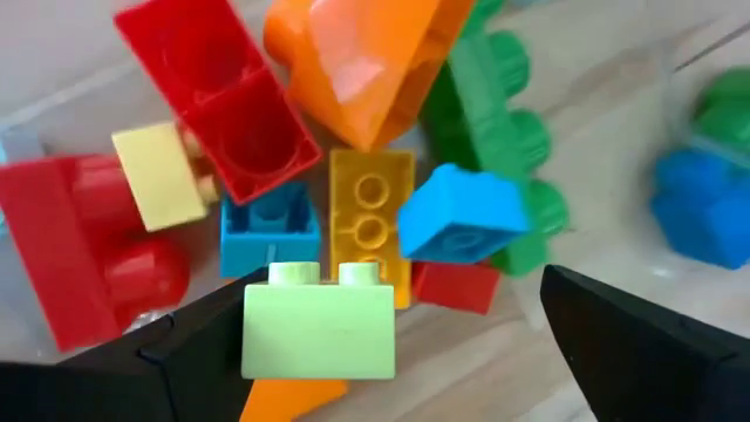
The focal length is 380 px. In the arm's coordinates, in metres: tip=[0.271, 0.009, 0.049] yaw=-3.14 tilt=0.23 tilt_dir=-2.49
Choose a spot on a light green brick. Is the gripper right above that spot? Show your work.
Light green brick: at (319, 332)
Where the gripper would land: (386, 243)
Gap right in the picture ~ -0.028 m
Gap up in the picture ~ 0.000 m
Picture right, in the arm's axes = (cos(yaw), sin(yaw)) = (cos(-3.14), sin(-3.14)) = (-1.000, -0.002)
Picture up, in the arm's axes = (-sin(yaw), cos(yaw)) = (0.002, -1.000)
Move = gap right * picture right + gap up * picture up = -0.028 * (-1.000, -0.002) + 0.000 * (0.002, -1.000) = (0.028, 0.000) m
Target = tip + move = (0.271, 0.009) + (0.028, 0.000) = (0.299, 0.009) m
Distance to move = sqrt(0.028**2 + 0.000**2) = 0.028 m
Lined up (within 0.02 m)? 0.028 >= 0.02, so no
